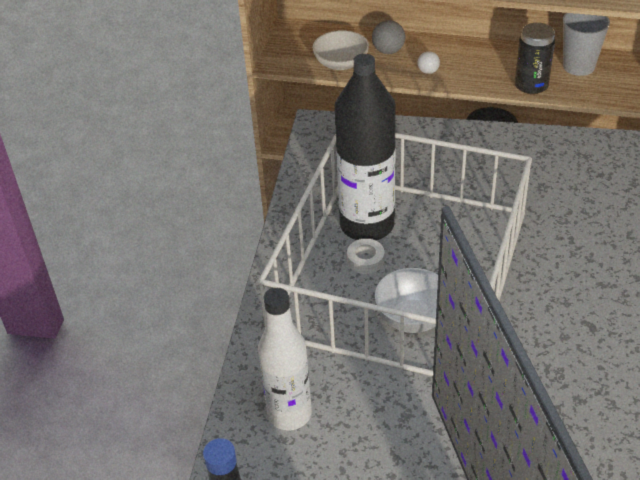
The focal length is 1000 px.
> What's the distance between the bottle seen at (365, 153) and the bowl seen at (408, 297)?
Roughly 0.22 m.
> Are the camera and the bowl seen at (408, 297) separated by more than 0.64 m? Yes or no?
yes
> From the camera's viewpoint, is the spot at (475, 428) closer in than the spot at (422, 322)? Yes or no?
yes
> Looking at this photo, what's the depth of the bottle seen at (365, 153)?
Maybe 1.45 m.
> Please report the distance between the lens and the spot at (332, 327).
It's 1.38 m away.
> Depth to the spot at (315, 121), please.
About 1.79 m from the camera.
